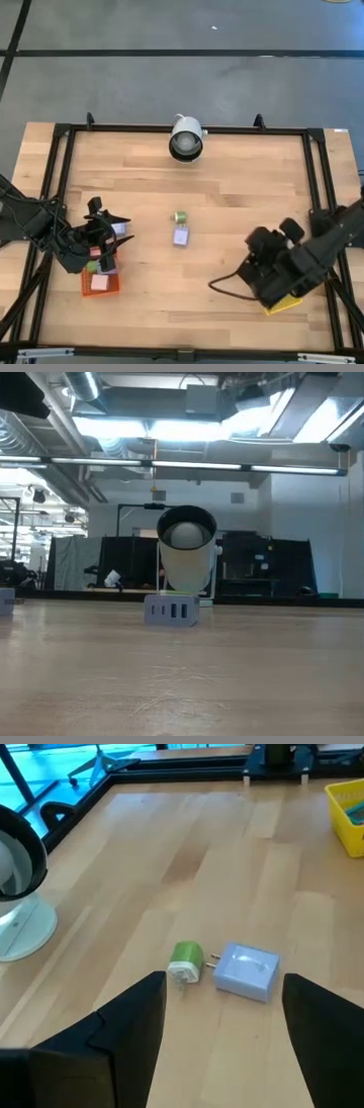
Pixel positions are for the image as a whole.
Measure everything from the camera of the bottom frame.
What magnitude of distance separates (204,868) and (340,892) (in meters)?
0.187

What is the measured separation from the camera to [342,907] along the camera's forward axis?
0.378 meters

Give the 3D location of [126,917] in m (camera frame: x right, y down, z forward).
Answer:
(-0.073, -0.011, 0.441)

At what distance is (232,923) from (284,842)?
0.573ft

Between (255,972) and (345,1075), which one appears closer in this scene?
(345,1075)

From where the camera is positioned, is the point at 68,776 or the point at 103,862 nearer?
the point at 103,862

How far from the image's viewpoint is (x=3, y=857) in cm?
35.8

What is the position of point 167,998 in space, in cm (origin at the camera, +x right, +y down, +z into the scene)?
(-1.5, 7.6, 34.4)

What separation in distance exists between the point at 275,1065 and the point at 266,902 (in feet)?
0.658

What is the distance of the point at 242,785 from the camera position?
2.052 ft

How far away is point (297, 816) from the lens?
1.708 ft

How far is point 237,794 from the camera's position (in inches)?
23.92

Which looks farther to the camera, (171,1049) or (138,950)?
(138,950)

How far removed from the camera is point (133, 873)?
504 millimetres

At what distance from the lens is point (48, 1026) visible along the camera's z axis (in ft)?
1.147

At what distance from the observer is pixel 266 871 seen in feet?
1.467

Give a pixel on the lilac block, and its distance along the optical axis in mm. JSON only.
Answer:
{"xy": [248, 970], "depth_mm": 316}

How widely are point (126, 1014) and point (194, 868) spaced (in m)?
0.424
